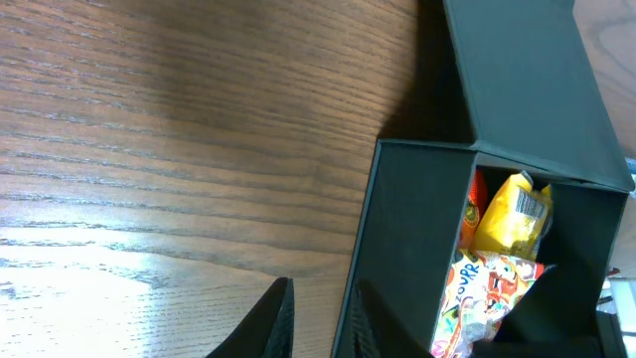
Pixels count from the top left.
(1) quick one: in the image, would the yellow packet at pixel column 511, row 225 go down or up to get to the box at pixel column 542, row 132?
(a) down
(b) up
Solution: b
(2) Say the robot moves its gripper 20 centimetres forward in the direction it's pointing. Would the fingertips end up short of where they'd be level with the box at pixel column 542, row 132?
(a) Yes
(b) No
Solution: b
(3) To narrow the gripper's gap from the box at pixel column 542, row 132, is a move to the left or to the right needed?
(a) left
(b) right
Solution: b
(4) which side of the image does the yellow packet at pixel column 511, row 225 need to move toward to line up with the gripper?
(a) right
(b) left
Solution: b
